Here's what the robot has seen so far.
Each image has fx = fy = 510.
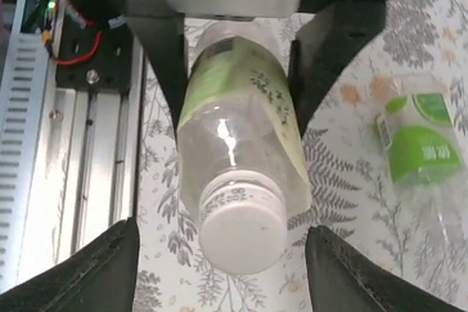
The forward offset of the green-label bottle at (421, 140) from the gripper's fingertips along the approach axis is 23.1 centimetres.
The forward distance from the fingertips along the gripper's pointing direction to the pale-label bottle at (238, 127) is 5.5 centimetres.
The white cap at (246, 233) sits 1.7 centimetres from the gripper's fingertips.
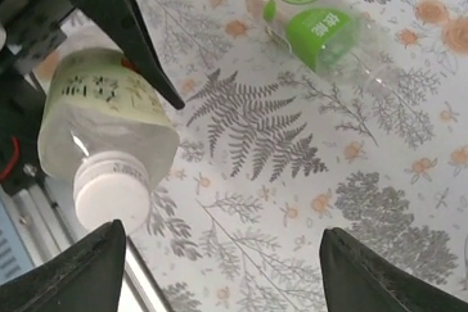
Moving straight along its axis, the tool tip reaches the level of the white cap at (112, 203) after 3.3 centimetres.
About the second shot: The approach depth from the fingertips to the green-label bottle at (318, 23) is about 31.7 centimetres.
